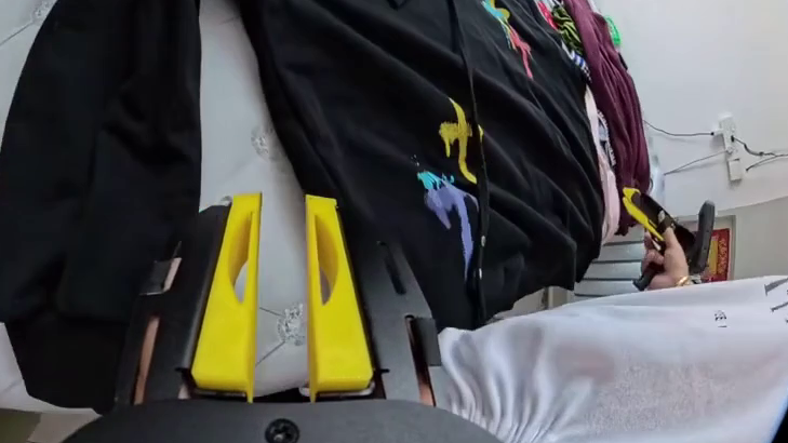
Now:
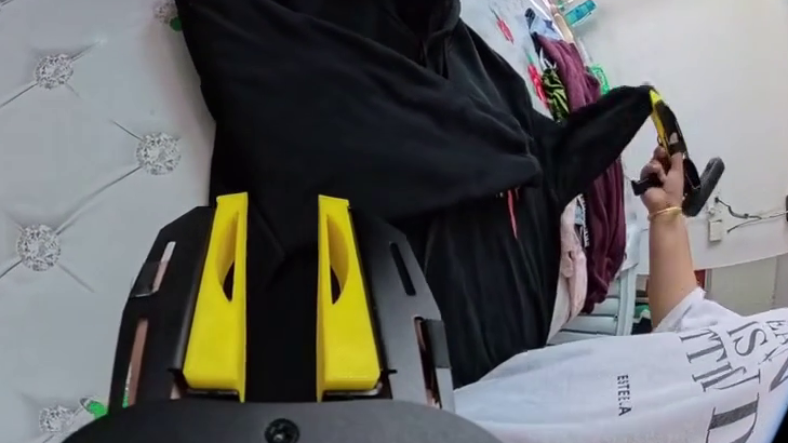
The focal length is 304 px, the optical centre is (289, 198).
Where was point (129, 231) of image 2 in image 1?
[236, 58]
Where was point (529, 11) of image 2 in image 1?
out of view
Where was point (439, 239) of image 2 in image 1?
[485, 101]
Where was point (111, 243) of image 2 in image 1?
[221, 66]
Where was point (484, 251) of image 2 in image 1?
[524, 124]
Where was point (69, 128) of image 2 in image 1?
out of view
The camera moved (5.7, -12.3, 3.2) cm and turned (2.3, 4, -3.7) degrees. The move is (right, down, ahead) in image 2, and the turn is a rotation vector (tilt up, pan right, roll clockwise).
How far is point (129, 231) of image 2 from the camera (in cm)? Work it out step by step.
Match in image 1: (236, 58)
Lens distortion: too large to triangulate
Depth by eye ≈ 18.4 cm
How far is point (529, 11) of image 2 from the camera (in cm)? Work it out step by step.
Match in image 1: out of view, so can't triangulate
Depth by eye ≈ 64.1 cm
